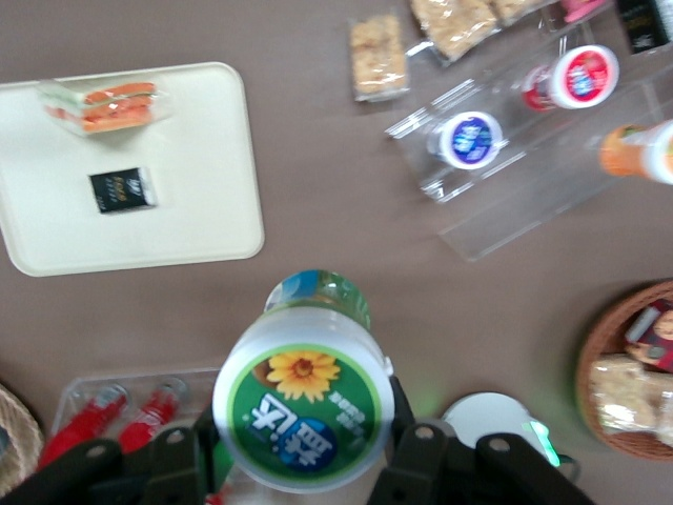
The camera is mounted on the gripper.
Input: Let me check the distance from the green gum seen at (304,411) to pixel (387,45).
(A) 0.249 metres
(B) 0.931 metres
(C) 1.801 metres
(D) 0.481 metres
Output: D
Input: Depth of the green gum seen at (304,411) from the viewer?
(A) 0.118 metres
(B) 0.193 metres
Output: A
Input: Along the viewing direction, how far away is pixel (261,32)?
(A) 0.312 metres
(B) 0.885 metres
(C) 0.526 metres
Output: C
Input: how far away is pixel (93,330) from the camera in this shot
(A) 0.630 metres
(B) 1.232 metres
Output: A
